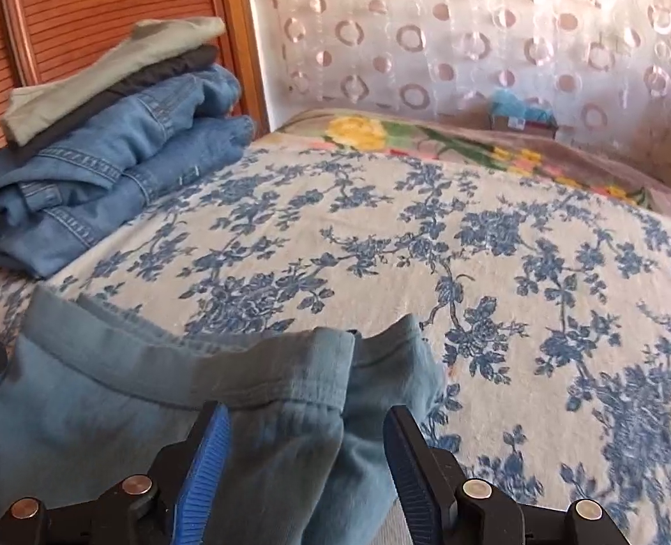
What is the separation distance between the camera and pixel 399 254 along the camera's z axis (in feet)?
0.82

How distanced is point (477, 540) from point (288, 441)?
7.1 centimetres

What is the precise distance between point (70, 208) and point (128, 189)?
2.11 inches

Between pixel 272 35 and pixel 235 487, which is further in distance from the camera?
pixel 272 35

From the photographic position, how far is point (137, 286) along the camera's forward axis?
24.5 cm

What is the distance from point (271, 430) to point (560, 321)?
16.7cm

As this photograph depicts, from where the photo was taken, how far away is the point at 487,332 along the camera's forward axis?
192 millimetres

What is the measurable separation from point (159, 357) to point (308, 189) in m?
0.21

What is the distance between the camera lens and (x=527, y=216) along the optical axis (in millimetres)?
283

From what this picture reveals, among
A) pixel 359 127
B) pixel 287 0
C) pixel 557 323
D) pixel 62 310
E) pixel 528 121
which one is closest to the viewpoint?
pixel 62 310

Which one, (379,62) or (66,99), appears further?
(379,62)

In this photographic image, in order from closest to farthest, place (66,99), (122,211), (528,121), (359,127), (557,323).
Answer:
1. (557,323)
2. (66,99)
3. (122,211)
4. (359,127)
5. (528,121)

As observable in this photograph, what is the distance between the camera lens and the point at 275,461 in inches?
4.38

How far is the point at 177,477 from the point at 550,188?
35.8 cm

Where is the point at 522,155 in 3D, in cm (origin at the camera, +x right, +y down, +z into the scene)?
(56.8, -36.2, 106.3)

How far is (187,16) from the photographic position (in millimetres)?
936

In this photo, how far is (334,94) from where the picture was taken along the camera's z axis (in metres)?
2.04

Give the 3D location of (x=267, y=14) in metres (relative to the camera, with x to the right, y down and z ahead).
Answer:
(-0.345, -1.472, 1.863)

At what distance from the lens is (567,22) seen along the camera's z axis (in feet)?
4.27

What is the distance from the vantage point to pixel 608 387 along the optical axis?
15.7 centimetres

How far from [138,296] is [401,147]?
1037 millimetres

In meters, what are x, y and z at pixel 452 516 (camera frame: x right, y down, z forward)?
(0.026, 0.050, 0.069)

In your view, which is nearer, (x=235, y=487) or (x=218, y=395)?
(x=235, y=487)
